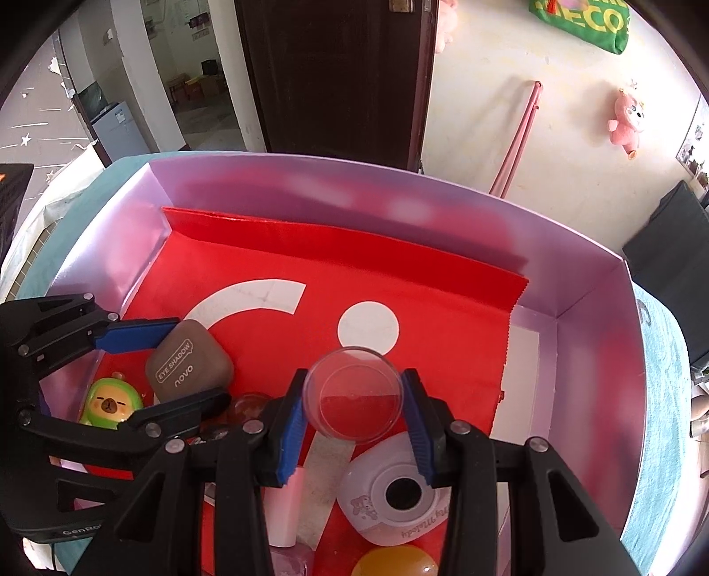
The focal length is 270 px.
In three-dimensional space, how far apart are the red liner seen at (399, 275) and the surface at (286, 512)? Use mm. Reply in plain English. approx 132 millimeters
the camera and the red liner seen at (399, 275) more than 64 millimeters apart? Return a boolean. true
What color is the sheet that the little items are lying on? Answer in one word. Red
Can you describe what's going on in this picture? Black gripper fingers with blue pads are holding a small, round, clear object over an open box. Several little items are gathered inside the box, including a brown eye shadow case and a green character figure. Behind it there is a dark door and a pale wall with a pink plush toy hanging on it.
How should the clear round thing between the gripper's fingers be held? Grip it gently by its sides with light, even pressure so it doesn't crack or slip out.
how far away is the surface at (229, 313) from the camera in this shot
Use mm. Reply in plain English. I'd estimate 151 millimeters.
